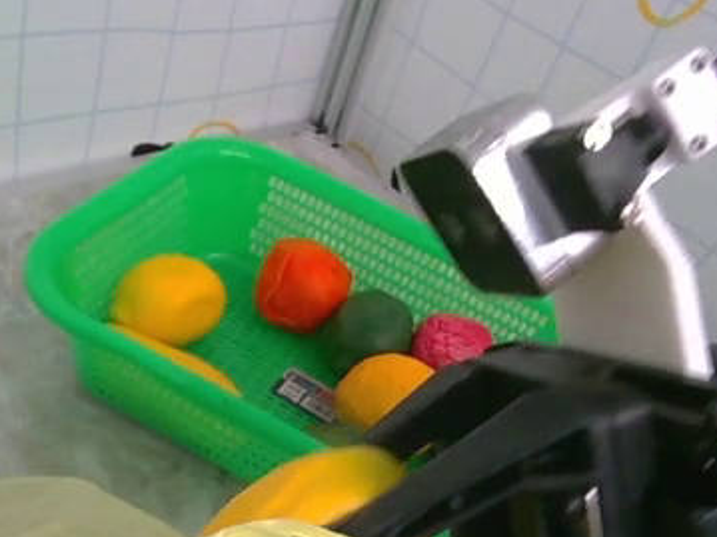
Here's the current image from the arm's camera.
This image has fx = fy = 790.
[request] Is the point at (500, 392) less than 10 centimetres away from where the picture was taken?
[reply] no
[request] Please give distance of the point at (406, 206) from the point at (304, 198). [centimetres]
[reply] approx. 22.8 centimetres
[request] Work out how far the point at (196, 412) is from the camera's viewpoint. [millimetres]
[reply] approx. 457 millimetres
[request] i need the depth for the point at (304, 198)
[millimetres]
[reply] approx. 635 millimetres
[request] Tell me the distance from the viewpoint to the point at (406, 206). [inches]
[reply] approx. 33.2 inches
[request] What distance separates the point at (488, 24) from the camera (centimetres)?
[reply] approx. 81.2 centimetres
